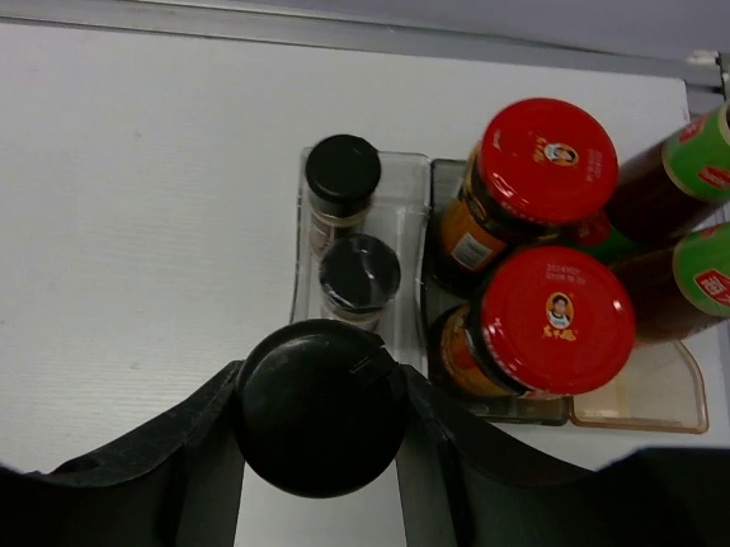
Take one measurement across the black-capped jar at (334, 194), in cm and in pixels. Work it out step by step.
Real span ≈ 3.3 cm
Opposite edges: (310, 196), (374, 191)
Span in pixels = √((374 − 310)² + (196 − 191)²) = 64 px
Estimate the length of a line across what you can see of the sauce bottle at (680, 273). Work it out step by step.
Real span ≈ 4.4 cm
Opposite edges: (669, 242), (701, 329)
Span in pixels = √((701 − 669)² + (329 − 242)²) = 93 px
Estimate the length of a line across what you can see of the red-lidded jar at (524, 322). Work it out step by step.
Real span ≈ 9.6 cm
Opposite edges: (446, 322), (634, 322)
Span in pixels = 634 − 446 = 188 px
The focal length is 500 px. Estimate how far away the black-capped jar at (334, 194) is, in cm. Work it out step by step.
Distance from the camera = focal length × real span ÷ span in pixels = 500 × 3.3 ÷ 64 = 25.8 cm
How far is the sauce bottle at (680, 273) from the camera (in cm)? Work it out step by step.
Distance from the camera = focal length × real span ÷ span in pixels = 500 × 4.4 ÷ 93 = 23.7 cm
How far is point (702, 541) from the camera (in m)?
0.031
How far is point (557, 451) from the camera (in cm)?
33.6
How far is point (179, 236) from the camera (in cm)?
36.0
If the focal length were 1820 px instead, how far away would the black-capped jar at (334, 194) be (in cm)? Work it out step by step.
Distance from the camera = focal length × real span ÷ span in pixels = 1820 × 3.3 ÷ 64 = 93.8 cm
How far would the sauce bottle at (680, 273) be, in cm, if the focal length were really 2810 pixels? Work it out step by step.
Distance from the camera = focal length × real span ÷ span in pixels = 2810 × 4.4 ÷ 93 = 132.9 cm
